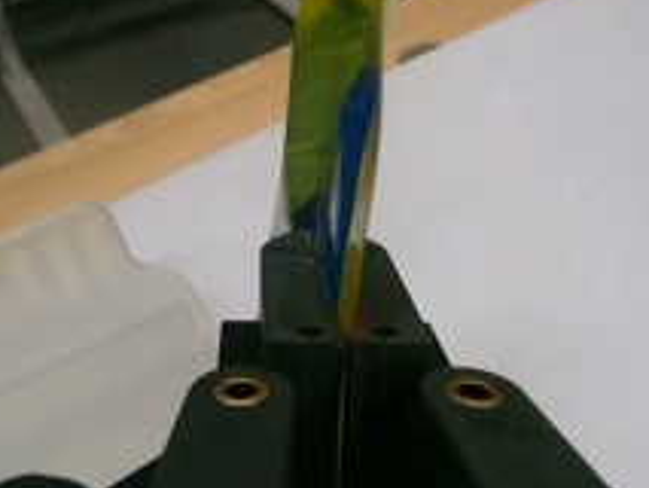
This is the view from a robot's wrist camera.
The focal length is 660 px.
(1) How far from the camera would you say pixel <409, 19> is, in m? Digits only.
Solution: 0.527
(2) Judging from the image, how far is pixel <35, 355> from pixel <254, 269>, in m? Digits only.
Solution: 0.118
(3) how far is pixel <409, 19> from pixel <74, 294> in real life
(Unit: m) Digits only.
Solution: 0.375
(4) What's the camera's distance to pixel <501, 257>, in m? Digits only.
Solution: 0.344
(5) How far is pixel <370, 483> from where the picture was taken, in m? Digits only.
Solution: 0.084
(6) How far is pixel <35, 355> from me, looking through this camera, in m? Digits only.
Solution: 0.255
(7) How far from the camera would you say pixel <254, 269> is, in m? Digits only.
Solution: 0.335
